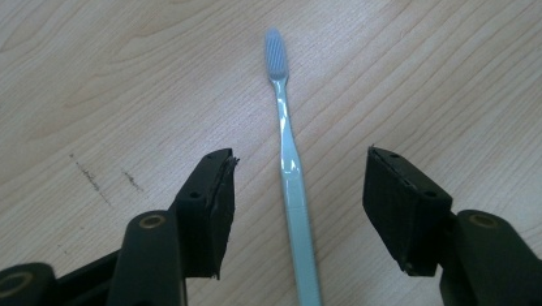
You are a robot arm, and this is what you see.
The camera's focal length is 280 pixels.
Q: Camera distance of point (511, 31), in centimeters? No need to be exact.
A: ~16cm
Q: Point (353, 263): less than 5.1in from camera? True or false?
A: false
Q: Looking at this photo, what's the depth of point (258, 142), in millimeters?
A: ~171mm
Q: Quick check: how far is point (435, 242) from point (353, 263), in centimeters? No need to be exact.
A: ~10cm
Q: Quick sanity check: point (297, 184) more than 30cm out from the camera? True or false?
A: false
